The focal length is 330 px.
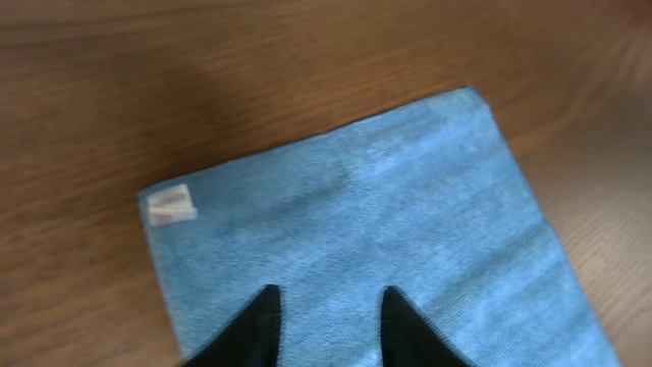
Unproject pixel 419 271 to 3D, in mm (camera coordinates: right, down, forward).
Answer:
(61, 59, 224)

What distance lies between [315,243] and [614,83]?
1.222ft

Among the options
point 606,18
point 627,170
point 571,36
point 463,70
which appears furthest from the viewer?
point 606,18

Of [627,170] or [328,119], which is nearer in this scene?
[328,119]

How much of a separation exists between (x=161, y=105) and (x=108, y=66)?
3.8 centimetres

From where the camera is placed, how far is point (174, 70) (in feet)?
0.68

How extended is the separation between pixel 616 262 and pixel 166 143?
1.228ft

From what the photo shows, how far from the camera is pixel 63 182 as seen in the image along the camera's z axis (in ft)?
0.58

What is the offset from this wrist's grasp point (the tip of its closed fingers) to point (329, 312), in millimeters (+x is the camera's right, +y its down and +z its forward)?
(1, 44, 105)

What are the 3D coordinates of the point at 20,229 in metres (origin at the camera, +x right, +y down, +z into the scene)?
(-0.156, 0.023, 0.166)

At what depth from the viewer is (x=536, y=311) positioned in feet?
0.81

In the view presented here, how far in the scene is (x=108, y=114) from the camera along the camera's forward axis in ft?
0.63

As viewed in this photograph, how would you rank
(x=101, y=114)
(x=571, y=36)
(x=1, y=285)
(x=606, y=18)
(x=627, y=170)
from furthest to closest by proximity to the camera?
(x=606, y=18) → (x=571, y=36) → (x=627, y=170) → (x=101, y=114) → (x=1, y=285)

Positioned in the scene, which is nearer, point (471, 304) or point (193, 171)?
point (193, 171)

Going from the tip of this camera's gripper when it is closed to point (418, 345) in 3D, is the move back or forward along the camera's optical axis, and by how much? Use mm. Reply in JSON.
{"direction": "back", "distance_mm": 34}

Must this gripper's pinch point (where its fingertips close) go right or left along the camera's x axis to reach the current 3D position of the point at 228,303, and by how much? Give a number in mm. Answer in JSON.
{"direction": "left", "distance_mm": 55}

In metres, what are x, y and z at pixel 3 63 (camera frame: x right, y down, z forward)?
(-0.179, -0.066, 0.181)

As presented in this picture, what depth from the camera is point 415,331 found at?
6.6 centimetres

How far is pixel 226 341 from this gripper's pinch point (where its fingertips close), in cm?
3.8

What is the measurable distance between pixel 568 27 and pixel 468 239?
0.28 m

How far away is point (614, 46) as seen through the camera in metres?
0.36

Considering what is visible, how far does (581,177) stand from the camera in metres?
0.30

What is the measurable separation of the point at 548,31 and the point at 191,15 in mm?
340

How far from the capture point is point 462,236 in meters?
0.24

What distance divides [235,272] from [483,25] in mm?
303

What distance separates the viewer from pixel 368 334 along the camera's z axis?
20.4cm
